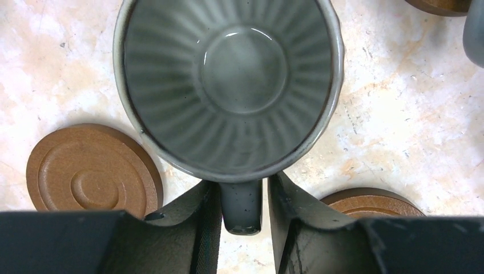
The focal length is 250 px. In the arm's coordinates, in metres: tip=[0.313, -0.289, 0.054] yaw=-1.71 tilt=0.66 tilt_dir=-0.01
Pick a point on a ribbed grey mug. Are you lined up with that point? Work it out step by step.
Ribbed grey mug: at (229, 64)
Spot straight below the gripper: (246, 169)
Error right in the image ≈ -0.012 m
Error up in the image ≈ 0.062 m
Image right, in the arm's axes = (cos(yaw), sin(yaw)) = (cos(-1.71), sin(-1.71)) = (-0.139, -0.990)
Image up, in the arm's axes = (-sin(yaw), cos(yaw)) = (0.990, -0.139)
Move = error right × image right + error up × image up = -0.012 × (-0.139, -0.990) + 0.062 × (0.990, -0.139) = (0.063, 0.003) m
Goal = tip + move = (0.313, -0.289) + (0.063, 0.003) = (0.376, -0.286) m
Length of the move = √(0.063² + 0.003²) = 0.063 m
Lined up (within 0.02 m)? 0.063 ≥ 0.02, so no
